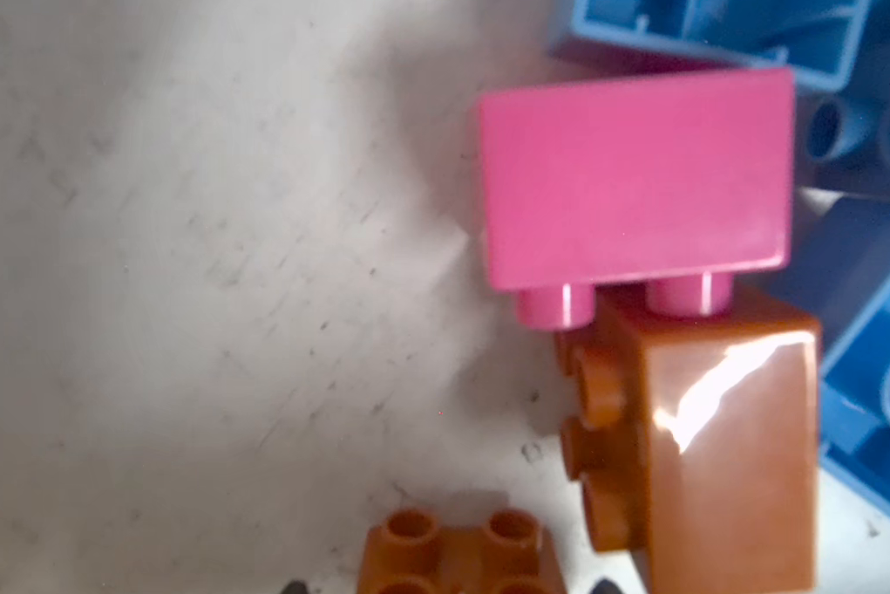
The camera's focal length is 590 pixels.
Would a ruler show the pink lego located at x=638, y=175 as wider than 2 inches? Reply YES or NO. NO.
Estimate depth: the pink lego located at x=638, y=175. ~2.4 inches.
